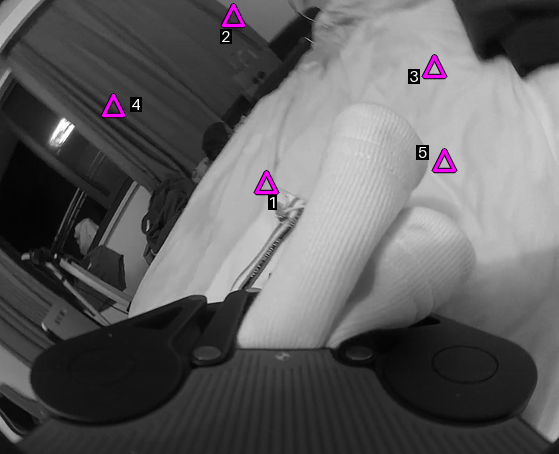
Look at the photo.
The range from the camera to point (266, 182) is 1 ft.
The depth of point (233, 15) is 4 ft.
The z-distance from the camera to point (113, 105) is 4 ft.
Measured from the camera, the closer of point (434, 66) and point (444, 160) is point (444, 160).
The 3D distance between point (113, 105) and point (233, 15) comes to 3 ft.
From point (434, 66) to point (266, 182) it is 1 ft.
